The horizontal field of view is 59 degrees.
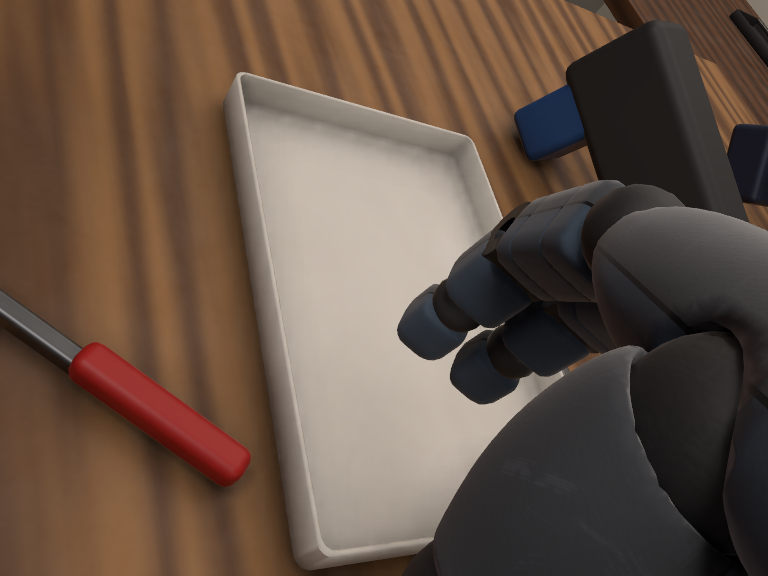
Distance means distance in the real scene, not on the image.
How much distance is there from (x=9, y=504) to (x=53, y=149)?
18.8cm

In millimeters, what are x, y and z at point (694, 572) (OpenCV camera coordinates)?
(30, 28, 66)

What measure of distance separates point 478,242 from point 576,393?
0.308 ft

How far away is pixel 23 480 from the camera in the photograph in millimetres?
273

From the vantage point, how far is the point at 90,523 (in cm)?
27.7

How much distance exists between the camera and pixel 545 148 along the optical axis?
0.606 m

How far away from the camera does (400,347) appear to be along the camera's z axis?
0.416m

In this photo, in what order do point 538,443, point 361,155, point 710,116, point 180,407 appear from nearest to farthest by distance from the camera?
1. point 538,443
2. point 180,407
3. point 361,155
4. point 710,116

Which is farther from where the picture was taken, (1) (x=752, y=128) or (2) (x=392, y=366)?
(1) (x=752, y=128)

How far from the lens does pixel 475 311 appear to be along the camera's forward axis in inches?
6.43

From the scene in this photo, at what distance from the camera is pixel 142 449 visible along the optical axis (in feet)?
0.997

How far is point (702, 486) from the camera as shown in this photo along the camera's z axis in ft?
0.212

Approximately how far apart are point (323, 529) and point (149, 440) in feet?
0.301

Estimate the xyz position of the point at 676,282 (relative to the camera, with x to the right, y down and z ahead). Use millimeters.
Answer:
(35, -1, 81)

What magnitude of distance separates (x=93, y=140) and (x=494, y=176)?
0.328m

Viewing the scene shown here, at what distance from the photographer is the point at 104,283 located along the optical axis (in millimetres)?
337

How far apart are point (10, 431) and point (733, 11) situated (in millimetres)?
1952

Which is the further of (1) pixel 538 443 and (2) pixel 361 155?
(2) pixel 361 155

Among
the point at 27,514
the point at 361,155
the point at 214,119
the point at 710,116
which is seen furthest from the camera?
the point at 710,116

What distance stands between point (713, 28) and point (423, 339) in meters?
1.652

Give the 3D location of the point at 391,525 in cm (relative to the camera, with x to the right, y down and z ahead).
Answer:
(0.4, 12.1, 34.7)

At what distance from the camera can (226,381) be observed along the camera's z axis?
13.55 inches

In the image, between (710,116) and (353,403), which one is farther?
(710,116)
